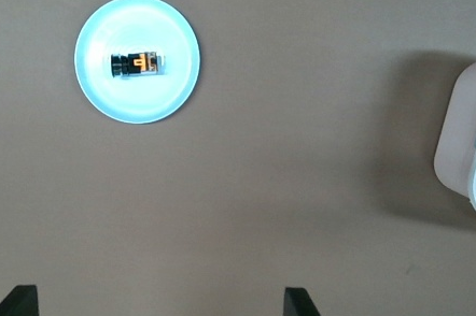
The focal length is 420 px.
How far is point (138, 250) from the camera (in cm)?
67.4
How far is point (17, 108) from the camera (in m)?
0.65
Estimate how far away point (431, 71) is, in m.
0.62
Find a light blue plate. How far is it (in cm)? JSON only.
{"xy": [133, 24], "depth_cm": 61.2}
